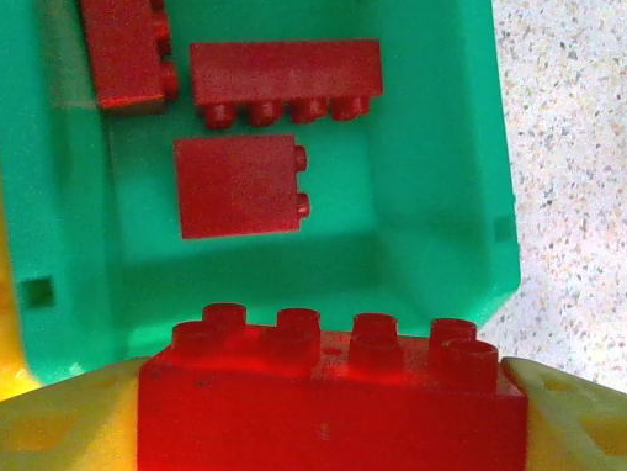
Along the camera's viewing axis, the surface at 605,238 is 0.23m out.
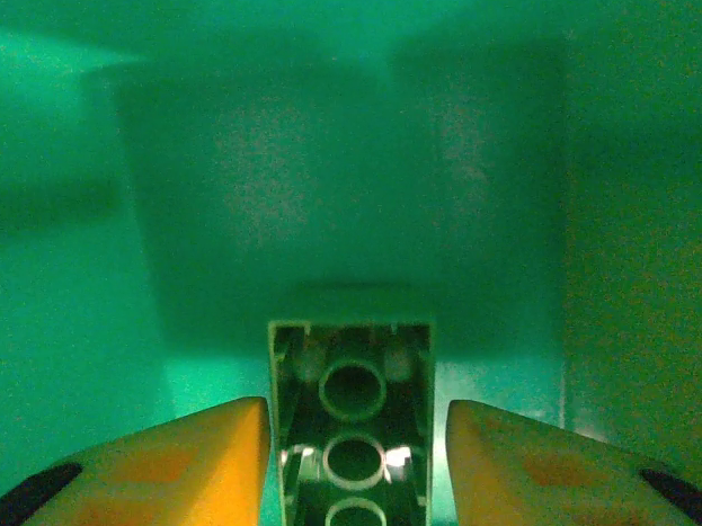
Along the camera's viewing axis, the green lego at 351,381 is 0.09m out.
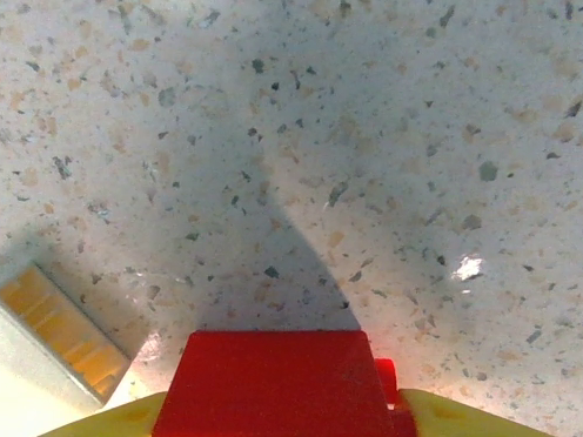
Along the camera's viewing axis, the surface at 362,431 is 0.07m out.
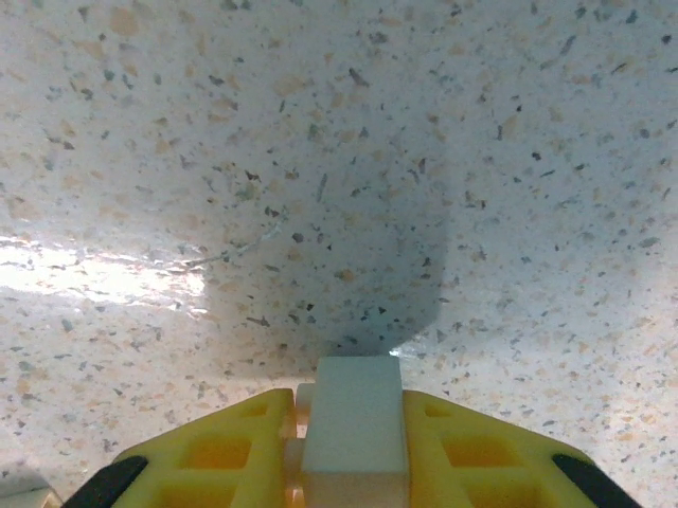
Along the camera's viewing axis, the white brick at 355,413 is 0.08m out.
